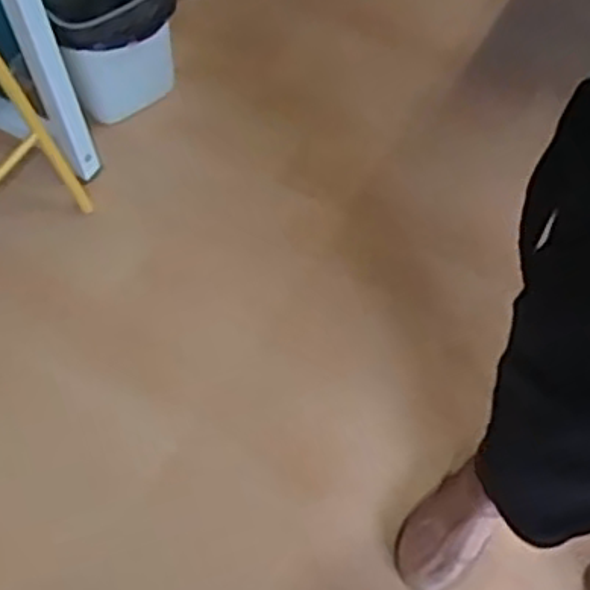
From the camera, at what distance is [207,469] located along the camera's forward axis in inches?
51.06

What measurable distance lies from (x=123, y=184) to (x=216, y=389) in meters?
0.47

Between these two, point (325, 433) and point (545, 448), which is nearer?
point (545, 448)

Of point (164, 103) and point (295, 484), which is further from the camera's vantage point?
point (164, 103)

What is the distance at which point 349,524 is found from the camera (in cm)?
127.7

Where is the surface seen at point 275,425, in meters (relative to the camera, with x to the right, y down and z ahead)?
(-0.031, 0.191, 1.322)

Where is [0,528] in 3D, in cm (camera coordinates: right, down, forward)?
(-41.7, 32.8, 125.8)

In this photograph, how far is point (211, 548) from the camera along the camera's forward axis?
4.128 feet

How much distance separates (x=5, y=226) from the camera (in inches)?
58.28

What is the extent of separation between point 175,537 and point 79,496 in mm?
153

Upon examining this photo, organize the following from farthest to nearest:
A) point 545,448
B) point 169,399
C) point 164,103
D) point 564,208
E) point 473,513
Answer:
point 164,103 > point 169,399 > point 473,513 > point 545,448 > point 564,208

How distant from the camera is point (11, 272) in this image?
1.47m

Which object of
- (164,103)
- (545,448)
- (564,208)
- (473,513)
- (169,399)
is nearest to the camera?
(564,208)

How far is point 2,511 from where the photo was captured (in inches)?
49.95

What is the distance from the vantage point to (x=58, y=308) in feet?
4.77

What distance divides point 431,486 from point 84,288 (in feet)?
2.11

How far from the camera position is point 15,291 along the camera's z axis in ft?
4.79

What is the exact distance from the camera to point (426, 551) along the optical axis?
1.24 metres

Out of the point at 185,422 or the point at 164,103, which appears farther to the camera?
the point at 164,103

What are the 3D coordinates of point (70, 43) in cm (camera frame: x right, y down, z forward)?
(-37.7, -42.2, 142.1)

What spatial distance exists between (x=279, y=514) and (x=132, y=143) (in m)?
0.75

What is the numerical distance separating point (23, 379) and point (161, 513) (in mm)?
307

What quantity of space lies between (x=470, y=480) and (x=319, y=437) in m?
0.22
